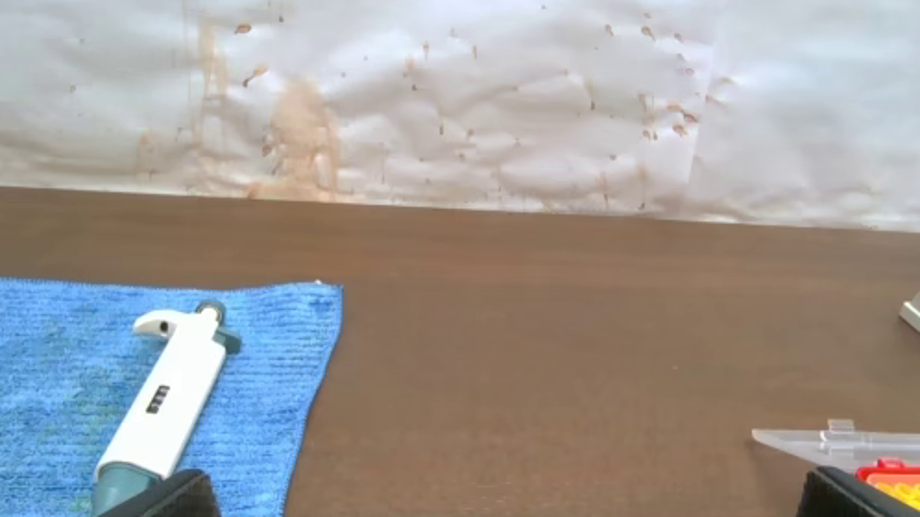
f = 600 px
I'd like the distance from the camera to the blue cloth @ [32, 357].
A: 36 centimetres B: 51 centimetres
A
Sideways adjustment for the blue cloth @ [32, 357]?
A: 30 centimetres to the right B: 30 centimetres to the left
B
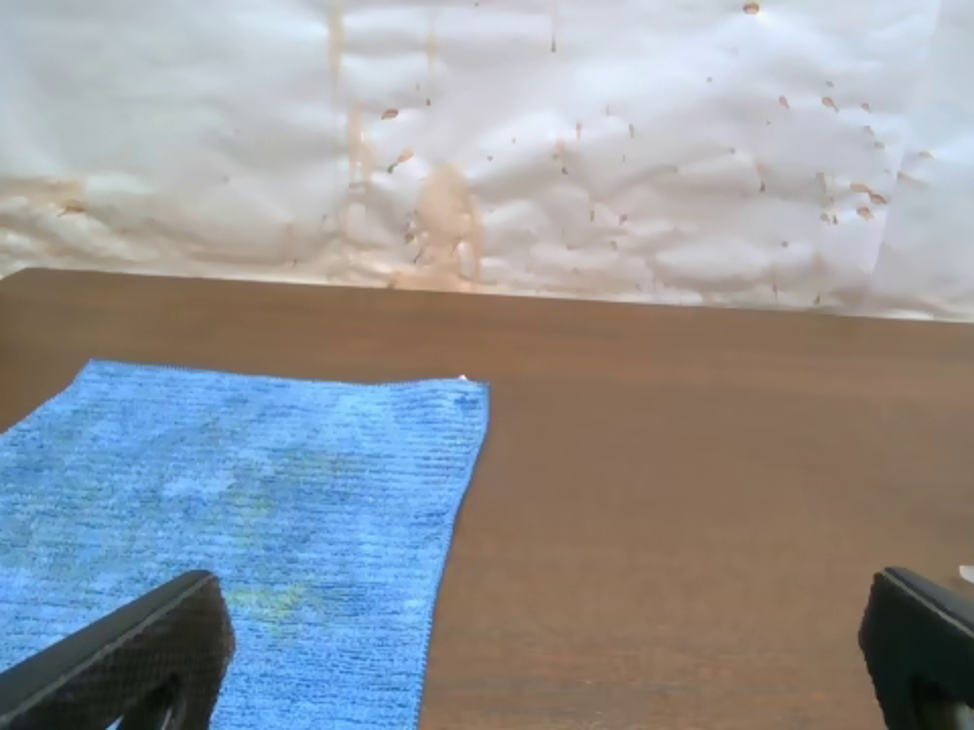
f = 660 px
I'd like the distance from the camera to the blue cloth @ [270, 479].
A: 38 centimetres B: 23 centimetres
A
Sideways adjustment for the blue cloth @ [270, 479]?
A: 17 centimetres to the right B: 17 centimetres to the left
B
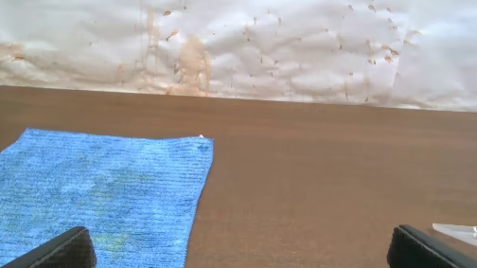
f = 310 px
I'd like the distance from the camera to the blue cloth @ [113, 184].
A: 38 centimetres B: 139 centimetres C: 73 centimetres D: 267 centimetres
A
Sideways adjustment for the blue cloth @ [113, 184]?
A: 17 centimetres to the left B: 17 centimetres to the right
A
